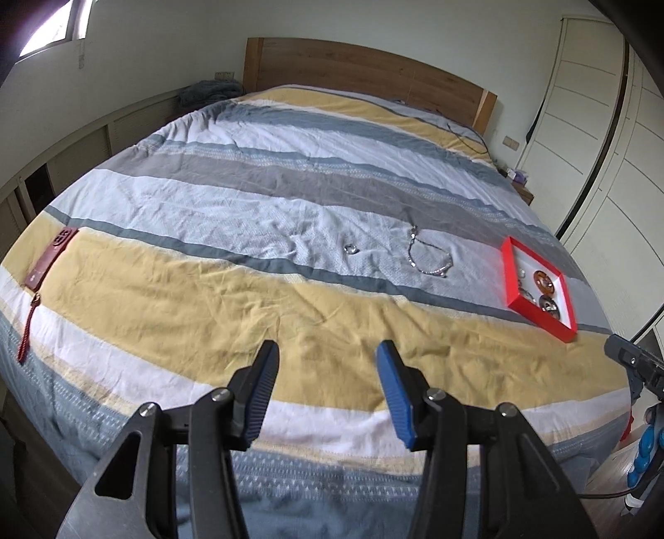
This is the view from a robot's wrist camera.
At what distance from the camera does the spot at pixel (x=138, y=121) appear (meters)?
Roughly 1.019 meters from the viewpoint.

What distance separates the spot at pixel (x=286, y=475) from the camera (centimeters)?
Depth: 16.2 centimeters.

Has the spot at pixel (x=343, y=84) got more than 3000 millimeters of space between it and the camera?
No.

